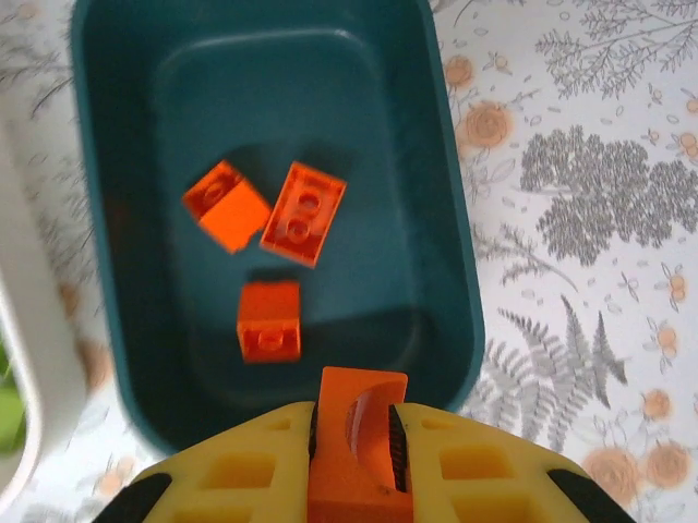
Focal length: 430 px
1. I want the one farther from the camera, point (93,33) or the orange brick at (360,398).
point (93,33)
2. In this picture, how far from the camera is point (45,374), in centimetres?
around 18.8 centimetres
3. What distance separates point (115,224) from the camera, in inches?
around 7.5 inches
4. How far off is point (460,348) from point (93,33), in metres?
around 0.223 metres
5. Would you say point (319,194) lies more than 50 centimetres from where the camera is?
nope
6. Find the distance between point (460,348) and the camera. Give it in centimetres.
around 20.7 centimetres
